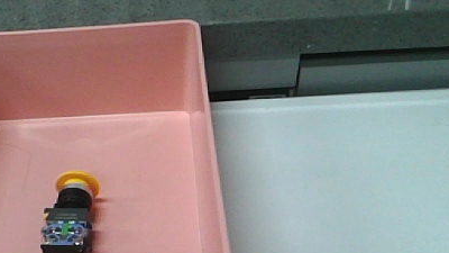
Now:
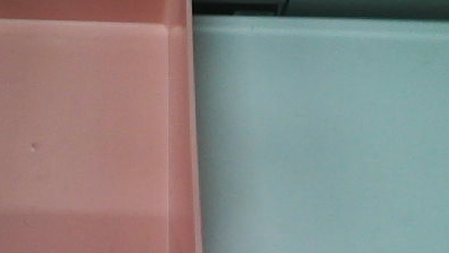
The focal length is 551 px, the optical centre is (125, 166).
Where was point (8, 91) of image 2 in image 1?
[48, 175]
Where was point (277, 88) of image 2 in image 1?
[297, 155]
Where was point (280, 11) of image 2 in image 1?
[291, 93]
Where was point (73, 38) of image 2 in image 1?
[104, 129]
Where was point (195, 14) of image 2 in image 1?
[213, 100]
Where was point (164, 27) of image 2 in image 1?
[185, 113]
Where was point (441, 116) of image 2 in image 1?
out of view
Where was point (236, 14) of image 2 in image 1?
[251, 99]
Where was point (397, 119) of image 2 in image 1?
[416, 174]
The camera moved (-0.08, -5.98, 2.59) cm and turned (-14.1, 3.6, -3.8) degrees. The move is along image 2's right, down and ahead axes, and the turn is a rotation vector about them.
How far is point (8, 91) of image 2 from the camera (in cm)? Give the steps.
Match in image 1: (48, 175)
Lens distortion: small
With the camera's turn undone = (48, 175) rotated by (14.1, -3.6, 3.8) degrees = (14, 30)
Shift in y = 30 − 91 = -61 px
Pixels from centre = 30 − 166 = -136 px
Depth = (focal length × move down − pixels from centre × move ahead) / shift = (551 × (-5.98) − (-136) × 2.59) / (-61) = (-3294.98 − (-352.24)) / (-61) = -2942.74 / (-61) = 48.2 cm
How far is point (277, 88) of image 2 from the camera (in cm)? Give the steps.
Match in image 1: (297, 155)
Lens distortion: small
With the camera's turn undone = (297, 155) rotated by (14.1, -3.6, 3.8) degrees = (270, 28)
Shift in y = 28 − 88 = -60 px
Pixels from centre = 28 − 166 = -138 px
Depth = (focal length × move down − pixels from centre × move ahead) / shift = (551 × (-5.98) − (-138) × 2.59) / (-60) = (-3294.98 − (-357.42)) / (-60) = -2937.56 / (-60) = 49.0 cm
